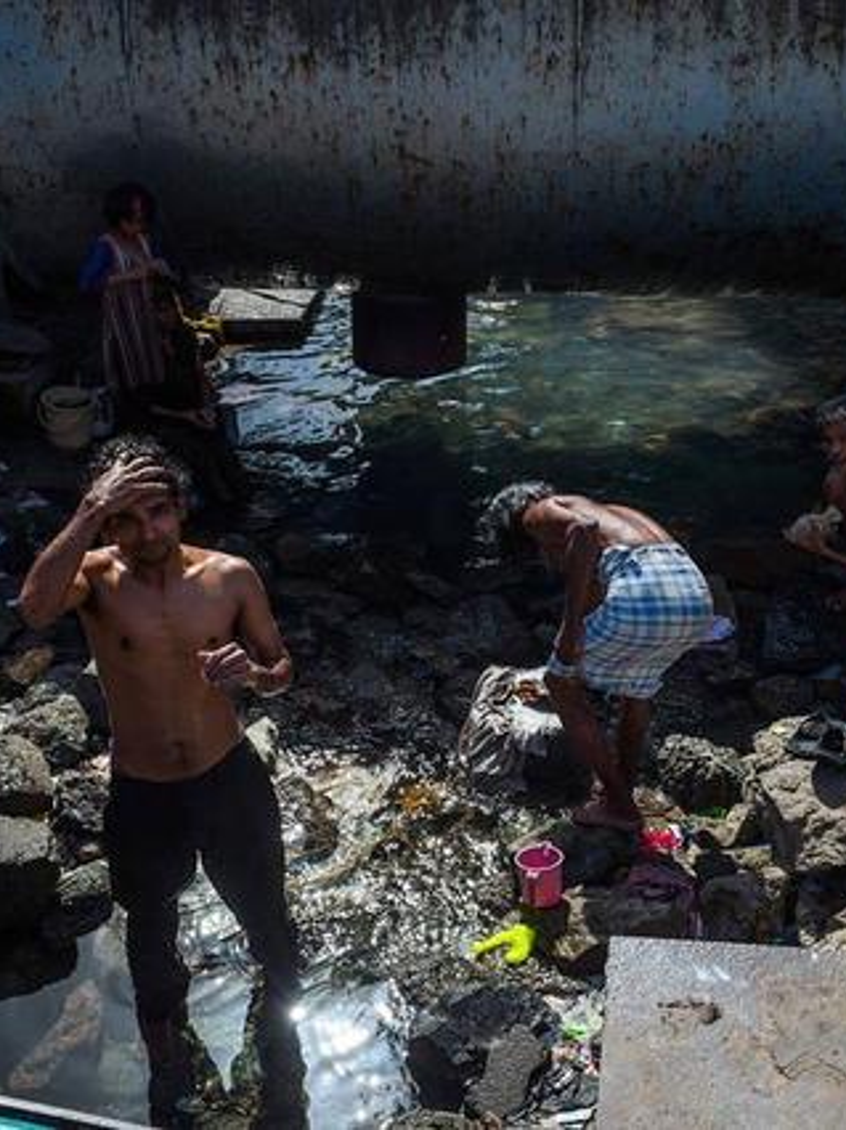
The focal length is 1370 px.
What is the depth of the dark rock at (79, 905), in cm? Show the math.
Edge pixels: (79, 864), (79, 937)
True span ≈ 27.1 cm
Span in pixels = 937 − 864 = 73 px
Distance = focal length × true span ÷ span in pixels = 1370 × 27.1 ÷ 73 = 508.6 cm
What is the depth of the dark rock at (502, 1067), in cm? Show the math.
Edge pixels: (530, 1029), (485, 1118)
True span ≈ 30.8 cm
Span in pixels = √((530 − 485)² + (1118 − 1029)²) = 100 px
Distance = focal length × true span ÷ span in pixels = 1370 × 30.8 ÷ 100 = 422.0 cm
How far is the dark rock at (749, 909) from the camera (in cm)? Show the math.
Edge pixels: (698, 904), (788, 904)
True span ≈ 31.6 cm
Span in pixels = 788 − 698 = 90 px
Distance = focal length × true span ÷ span in pixels = 1370 × 31.6 ÷ 90 = 481.0 cm
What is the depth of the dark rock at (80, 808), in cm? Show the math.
Edge pixels: (82, 768), (81, 840)
True span ≈ 28.9 cm
Span in pixels = √((82 − 81)² + (840 − 768)²) = 72 px
Distance = focal length × true span ÷ span in pixels = 1370 × 28.9 ÷ 72 = 549.9 cm
